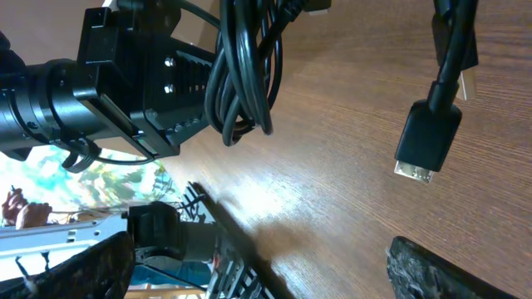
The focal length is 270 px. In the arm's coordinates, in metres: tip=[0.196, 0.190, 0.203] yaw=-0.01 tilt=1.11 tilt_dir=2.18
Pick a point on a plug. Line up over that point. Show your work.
Plug: pixel (431, 127)
Where the gripper would land: (458, 255)
Gap right in the image ~ 0.053 m, after correcting for the viewing angle (in raw pixels, the point is left of the landing spot)
Gap up in the image ~ 0.037 m
Image right, in the arm's axes = (cos(yaw), sin(yaw)) = (cos(-0.01), sin(-0.01)) = (1.000, -0.010)
Image up, in the arm's axes = (-sin(yaw), cos(yaw)) = (0.010, 1.000)
Move = gap right * image right + gap up * image up = 0.053 * (1.000, -0.010) + 0.037 * (0.010, 1.000) = (0.053, 0.036) m
Goal = tip + move = (0.196, 0.190) + (0.053, 0.036) = (0.249, 0.226) m
Distance to move = sqrt(0.053**2 + 0.036**2) = 0.064 m
Lined up before the move (within 0.02 m)? 0.064 >= 0.02, so no
